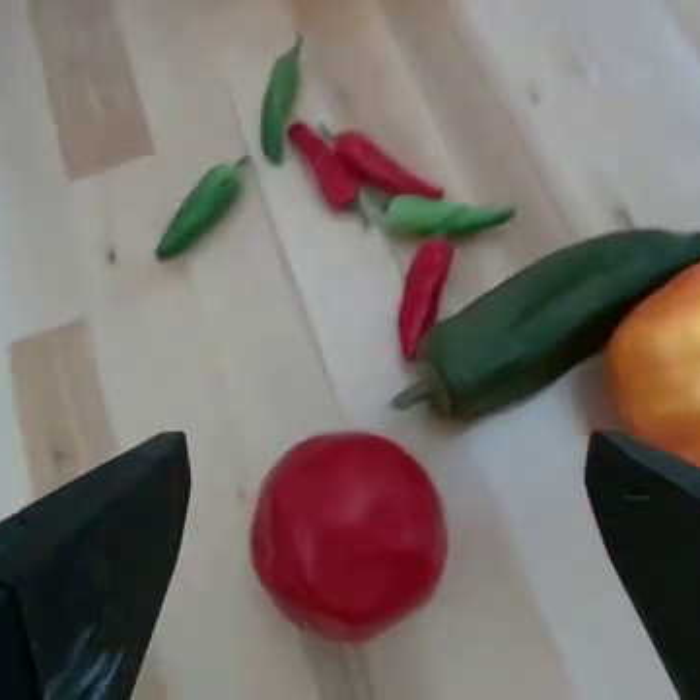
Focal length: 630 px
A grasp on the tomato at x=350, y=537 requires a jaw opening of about 63 mm.
